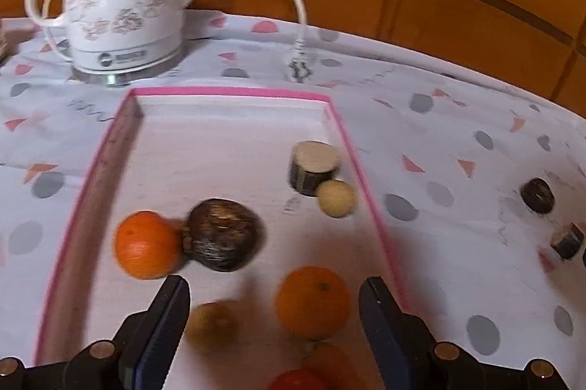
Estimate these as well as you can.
1. Which side of the white kettle would I tap, left or right as seen in the image, to move it closer to the carrot?
left
2. Does a band rising from the image's bottom edge touch the pale ball before it touches the small yellowish fruit at (x=211, y=325)?
no
3. If this photo were rotated 90 degrees counterclockwise, would the white kettle end up nearer the bottom or top?
bottom
4. Suppose a toss meant for the small yellowish fruit at (x=211, y=325) hit the carrot instead. Did it go wide to the left or right of the target, as seen by the camera?
right
5. If the photo were rotated 180 degrees, would the pale ball be to the right or left of the small yellowish fruit at (x=211, y=325)?
left
6. If the dark brown fruit at (x=227, y=235) were moved slightly rightward in the frame, would it get farther from the pale ball in the image?
no
